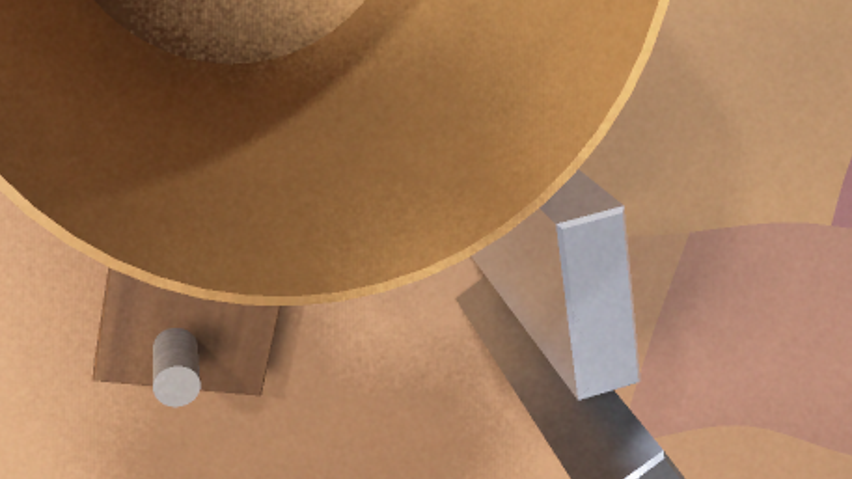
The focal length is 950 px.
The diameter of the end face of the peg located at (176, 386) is 10 millimeters.
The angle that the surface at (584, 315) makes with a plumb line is 90 deg.
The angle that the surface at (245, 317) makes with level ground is 0 deg.
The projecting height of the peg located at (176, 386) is 17 millimeters.
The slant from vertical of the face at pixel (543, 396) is 0 deg.
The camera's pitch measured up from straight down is 28 deg.
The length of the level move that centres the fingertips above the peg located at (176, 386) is 32 millimeters.
